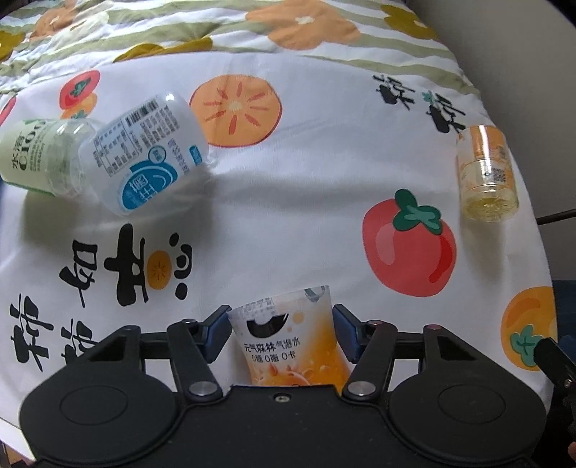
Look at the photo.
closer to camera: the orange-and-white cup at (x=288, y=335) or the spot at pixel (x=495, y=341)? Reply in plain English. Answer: the orange-and-white cup at (x=288, y=335)
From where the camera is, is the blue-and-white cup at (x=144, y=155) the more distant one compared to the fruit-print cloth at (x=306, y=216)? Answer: No
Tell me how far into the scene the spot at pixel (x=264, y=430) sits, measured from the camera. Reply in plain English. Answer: 4.8 centimetres or so.
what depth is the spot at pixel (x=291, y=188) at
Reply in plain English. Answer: Its depth is about 19.5 centimetres.
